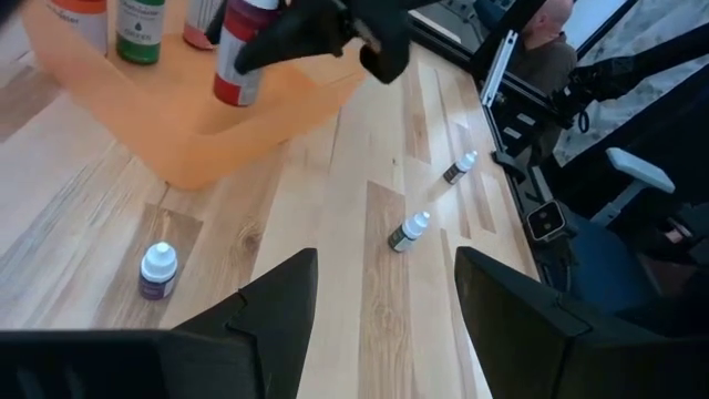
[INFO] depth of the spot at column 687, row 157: 1.712 metres
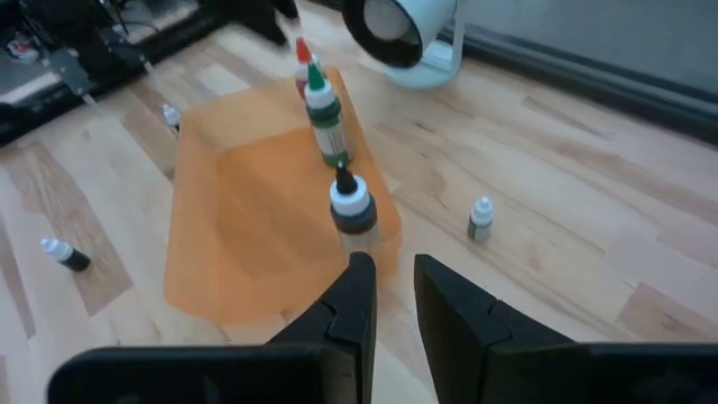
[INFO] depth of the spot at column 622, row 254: 0.304 metres
